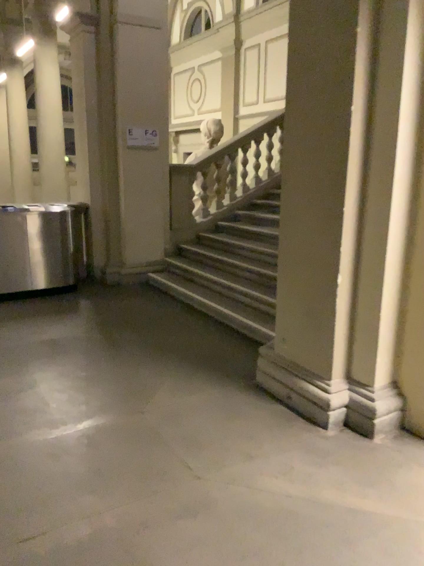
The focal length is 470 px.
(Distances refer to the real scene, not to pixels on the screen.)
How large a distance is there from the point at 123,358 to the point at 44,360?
0.60 meters

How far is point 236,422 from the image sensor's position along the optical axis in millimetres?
2797

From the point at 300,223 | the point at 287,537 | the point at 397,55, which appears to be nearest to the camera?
the point at 287,537

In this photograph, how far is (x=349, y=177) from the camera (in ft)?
8.41

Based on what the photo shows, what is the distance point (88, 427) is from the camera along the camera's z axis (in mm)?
2725

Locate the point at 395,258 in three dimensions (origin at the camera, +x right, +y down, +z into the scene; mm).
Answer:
(1007, -99, 2582)

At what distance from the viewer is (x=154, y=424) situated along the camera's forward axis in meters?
2.76

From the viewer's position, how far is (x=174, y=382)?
130 inches

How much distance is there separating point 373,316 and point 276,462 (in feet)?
3.21

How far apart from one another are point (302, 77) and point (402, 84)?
60 cm

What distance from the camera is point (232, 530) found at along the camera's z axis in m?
1.96

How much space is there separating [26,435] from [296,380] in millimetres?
1609

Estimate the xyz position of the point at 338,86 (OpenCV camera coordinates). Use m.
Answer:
(0.68, -1.02, 2.52)

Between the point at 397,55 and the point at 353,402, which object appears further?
the point at 353,402

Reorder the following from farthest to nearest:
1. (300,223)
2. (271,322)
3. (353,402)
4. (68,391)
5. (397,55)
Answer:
(271,322)
(68,391)
(300,223)
(353,402)
(397,55)

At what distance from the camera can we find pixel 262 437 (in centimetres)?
264

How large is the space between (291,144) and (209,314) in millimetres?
2205

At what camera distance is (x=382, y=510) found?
2.09m

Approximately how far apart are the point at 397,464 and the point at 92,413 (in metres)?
1.74

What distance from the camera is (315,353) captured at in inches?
114

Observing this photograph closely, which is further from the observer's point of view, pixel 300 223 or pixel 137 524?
pixel 300 223

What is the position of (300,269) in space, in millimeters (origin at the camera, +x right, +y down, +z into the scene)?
(557, -44, 2945)

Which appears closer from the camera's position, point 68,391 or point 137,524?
point 137,524
